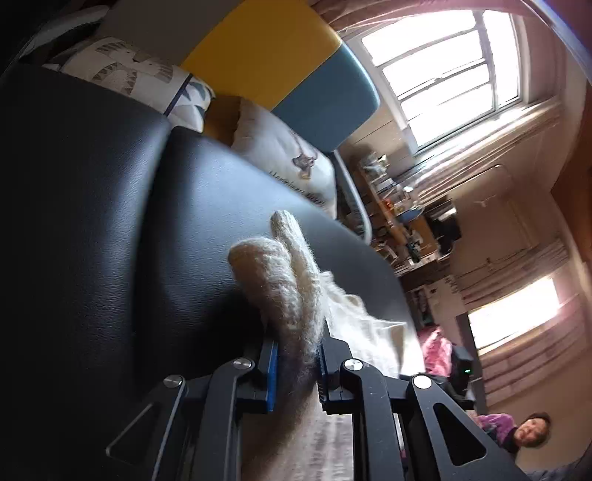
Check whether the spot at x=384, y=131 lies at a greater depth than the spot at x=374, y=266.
Yes.

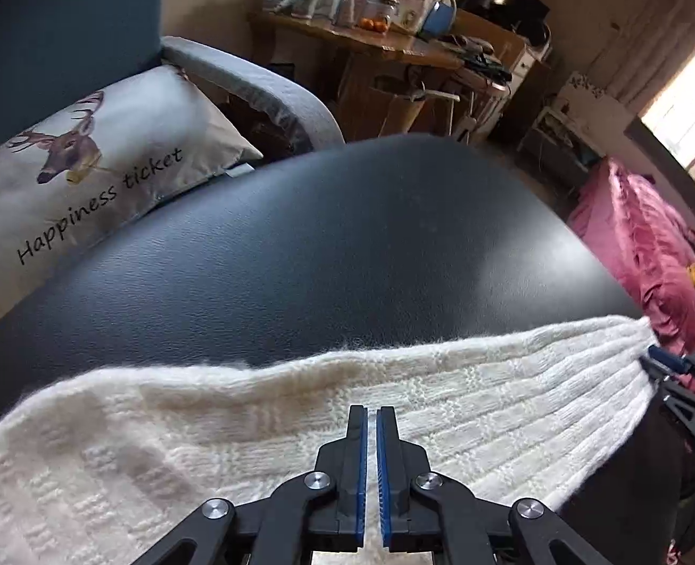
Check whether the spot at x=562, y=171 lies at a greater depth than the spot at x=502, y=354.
Yes.

